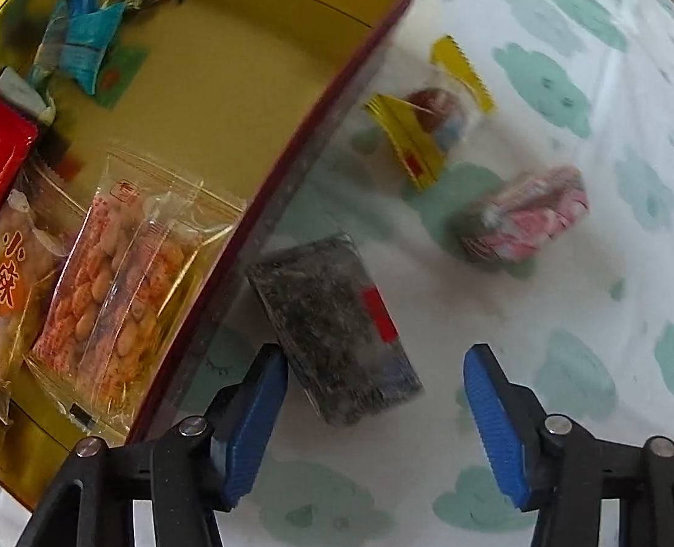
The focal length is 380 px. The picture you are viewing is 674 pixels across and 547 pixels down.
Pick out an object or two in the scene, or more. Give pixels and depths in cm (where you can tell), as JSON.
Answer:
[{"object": "yellow-edged clear wrapper", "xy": [430, 115]}, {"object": "pink patterned packet", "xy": [525, 213], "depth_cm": 12.2}]

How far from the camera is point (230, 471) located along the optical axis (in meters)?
0.070

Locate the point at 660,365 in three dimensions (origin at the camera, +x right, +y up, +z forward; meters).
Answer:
(0.195, -0.061, 0.164)

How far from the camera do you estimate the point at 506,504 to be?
0.148 m

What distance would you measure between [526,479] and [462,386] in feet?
0.299

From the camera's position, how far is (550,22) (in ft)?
0.548

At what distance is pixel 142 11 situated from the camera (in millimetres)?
139

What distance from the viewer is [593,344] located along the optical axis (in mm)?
158

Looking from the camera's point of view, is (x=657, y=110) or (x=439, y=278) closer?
(x=439, y=278)

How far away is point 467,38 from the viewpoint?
0.519ft

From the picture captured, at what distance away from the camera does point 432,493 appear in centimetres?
14.5

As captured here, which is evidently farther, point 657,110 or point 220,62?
point 657,110

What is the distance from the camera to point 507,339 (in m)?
0.152

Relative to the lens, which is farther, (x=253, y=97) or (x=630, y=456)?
(x=253, y=97)

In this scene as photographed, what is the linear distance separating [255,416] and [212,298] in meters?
0.032

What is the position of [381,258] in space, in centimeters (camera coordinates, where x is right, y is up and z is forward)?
(1.7, 0.6, 14.7)

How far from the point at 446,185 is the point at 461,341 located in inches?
2.60
